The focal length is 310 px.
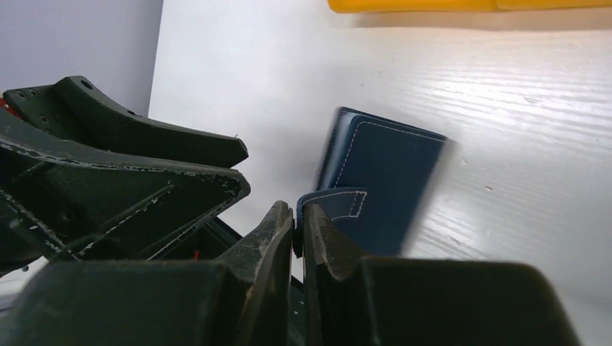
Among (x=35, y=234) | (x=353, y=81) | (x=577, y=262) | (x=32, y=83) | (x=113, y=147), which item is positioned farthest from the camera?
(x=32, y=83)

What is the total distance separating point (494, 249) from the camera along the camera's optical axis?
0.635 feet

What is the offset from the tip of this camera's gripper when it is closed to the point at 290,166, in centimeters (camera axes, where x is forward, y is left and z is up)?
(16.9, 1.1, 2.3)

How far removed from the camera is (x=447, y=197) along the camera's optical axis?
213mm

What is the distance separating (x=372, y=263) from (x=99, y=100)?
22.1 centimetres

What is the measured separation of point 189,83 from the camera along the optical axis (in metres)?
0.47

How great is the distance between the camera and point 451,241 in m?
0.21

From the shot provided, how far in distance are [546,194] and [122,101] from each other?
645 mm

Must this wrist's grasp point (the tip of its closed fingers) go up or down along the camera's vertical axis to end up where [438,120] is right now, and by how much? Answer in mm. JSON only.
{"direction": "up", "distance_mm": 54}

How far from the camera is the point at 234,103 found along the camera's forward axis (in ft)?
1.26

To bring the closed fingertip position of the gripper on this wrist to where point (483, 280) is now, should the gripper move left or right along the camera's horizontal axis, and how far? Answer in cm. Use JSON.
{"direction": "right", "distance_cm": 2.1}

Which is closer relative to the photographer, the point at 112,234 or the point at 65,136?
the point at 112,234

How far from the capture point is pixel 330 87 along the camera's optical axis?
11.18 inches

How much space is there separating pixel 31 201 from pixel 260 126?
0.24 metres

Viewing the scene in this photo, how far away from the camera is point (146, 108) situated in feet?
2.02

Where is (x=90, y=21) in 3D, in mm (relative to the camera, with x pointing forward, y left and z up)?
(511, 354, 250)

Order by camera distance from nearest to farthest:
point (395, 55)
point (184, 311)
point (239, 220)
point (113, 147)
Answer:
point (184, 311) < point (113, 147) < point (395, 55) < point (239, 220)

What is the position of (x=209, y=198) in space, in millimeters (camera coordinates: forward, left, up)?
(157, 47, -14)

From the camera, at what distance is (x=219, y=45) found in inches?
16.22

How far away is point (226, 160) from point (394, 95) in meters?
0.14

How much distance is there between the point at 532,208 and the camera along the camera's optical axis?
7.10 inches

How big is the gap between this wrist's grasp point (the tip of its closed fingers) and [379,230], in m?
0.09

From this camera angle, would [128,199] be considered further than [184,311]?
Yes

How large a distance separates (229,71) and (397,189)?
11.03 inches

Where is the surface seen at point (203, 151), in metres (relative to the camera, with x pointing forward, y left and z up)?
(0.217, 0.069, 0.014)

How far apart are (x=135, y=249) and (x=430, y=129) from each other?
7.84 inches

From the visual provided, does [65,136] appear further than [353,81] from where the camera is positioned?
No
